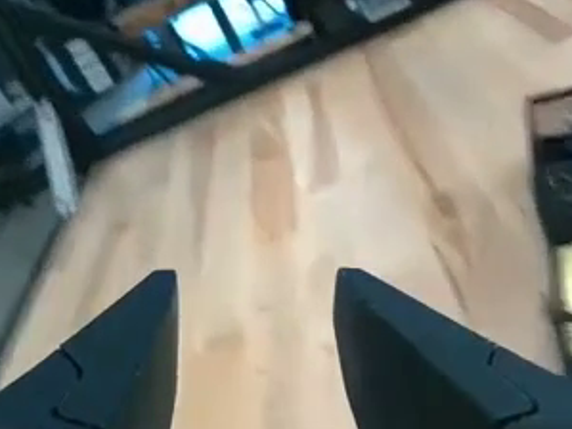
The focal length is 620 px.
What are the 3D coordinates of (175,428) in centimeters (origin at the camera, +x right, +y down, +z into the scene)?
(-6.9, 13.0, 37.6)

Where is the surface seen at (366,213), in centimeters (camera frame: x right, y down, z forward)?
(5.7, -0.1, 47.1)

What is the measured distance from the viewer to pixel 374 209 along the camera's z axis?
0.473m

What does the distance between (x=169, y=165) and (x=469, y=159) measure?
0.358m

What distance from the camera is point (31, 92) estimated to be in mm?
761

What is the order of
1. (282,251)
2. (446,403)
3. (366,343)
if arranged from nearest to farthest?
(446,403) < (366,343) < (282,251)

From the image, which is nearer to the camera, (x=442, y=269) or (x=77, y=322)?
(x=442, y=269)

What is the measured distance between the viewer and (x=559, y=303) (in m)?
0.327

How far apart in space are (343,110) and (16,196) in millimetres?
523

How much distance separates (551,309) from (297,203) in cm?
23.7

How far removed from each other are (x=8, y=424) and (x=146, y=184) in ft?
2.146

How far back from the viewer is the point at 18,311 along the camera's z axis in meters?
0.581

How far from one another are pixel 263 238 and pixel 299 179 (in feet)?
0.260

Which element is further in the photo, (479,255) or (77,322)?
(77,322)

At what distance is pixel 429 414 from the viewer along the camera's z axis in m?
0.074

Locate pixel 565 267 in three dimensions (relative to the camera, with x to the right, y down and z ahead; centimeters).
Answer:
(14.3, 2.7, 34.2)

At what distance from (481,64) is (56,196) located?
508 mm

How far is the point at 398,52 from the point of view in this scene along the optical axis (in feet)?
2.221

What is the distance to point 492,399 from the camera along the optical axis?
66 mm

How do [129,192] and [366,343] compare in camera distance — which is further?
[129,192]

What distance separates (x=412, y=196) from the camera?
46.6 cm

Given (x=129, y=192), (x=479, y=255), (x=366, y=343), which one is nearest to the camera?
(x=366, y=343)

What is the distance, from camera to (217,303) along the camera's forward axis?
0.460 m
